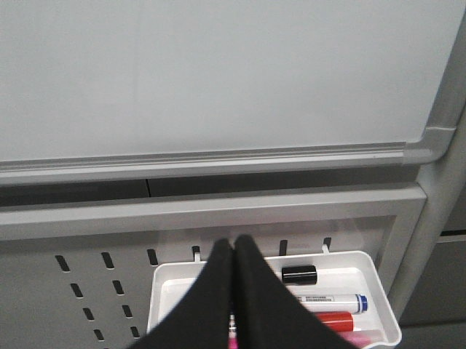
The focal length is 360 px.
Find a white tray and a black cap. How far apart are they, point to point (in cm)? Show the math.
White tray: at (344, 272), depth ~ 33.3 cm
Black cap: at (300, 274), depth ~ 32.9 cm
Offset in the image plane ~ 4.1 cm
Depth offset = 33.3 - 32.9 = 0.4 cm
Distance = sqrt(offset in the image plane**2 + depth offset**2) = sqrt(4.1**2 + 0.4**2) = 4.1 cm
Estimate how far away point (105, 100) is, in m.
0.219
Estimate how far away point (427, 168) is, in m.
0.271
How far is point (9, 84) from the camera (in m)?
0.209
